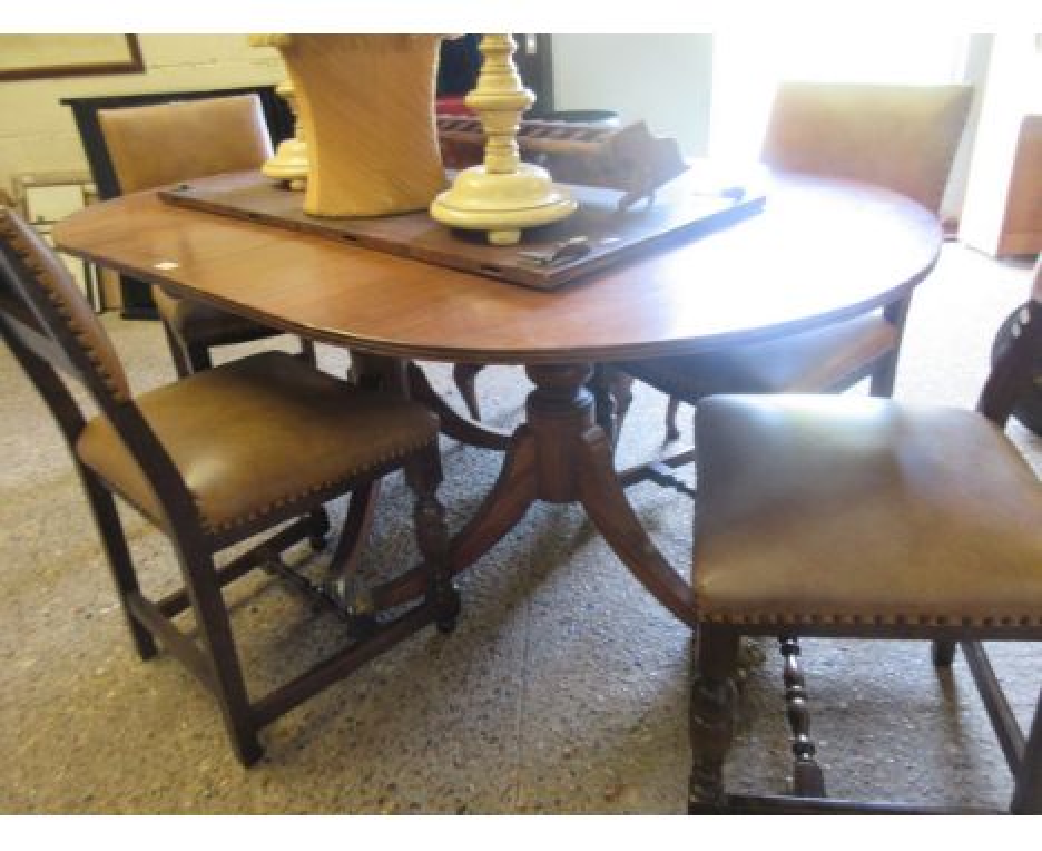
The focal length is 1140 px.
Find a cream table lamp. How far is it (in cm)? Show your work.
Pixel: (502, 170)
Edges: (499, 36), (504, 243)
Span in pixels = √((504 - 499)² + (243 - 36)²) = 207 px
Real span ≈ 28.2 cm
Distance from the camera = focal length × real span / span in pixels = 1140 × 28.2 / 207 = 155.3 cm
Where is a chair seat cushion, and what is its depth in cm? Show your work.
Pixel: (259, 437)
Edges: (81, 460), (437, 419)
Span in pixels = √((437 - 81)² + (460 - 419)²) = 358 px
Real span ≈ 51.1 cm
Distance from the camera = focal length × real span / span in pixels = 1140 × 51.1 / 358 = 162.7 cm
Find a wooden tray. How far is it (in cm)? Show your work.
Pixel: (473, 248)
Edges: (161, 194), (753, 212)
Span in pixels = √((753 - 161)² + (212 - 194)²) = 592 px
Real span ≈ 84.9 cm
Distance from the camera = focal length × real span / span in pixels = 1140 × 84.9 / 592 = 163.5 cm
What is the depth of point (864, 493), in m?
1.396
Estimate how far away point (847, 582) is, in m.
1.301
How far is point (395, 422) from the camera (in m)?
1.671
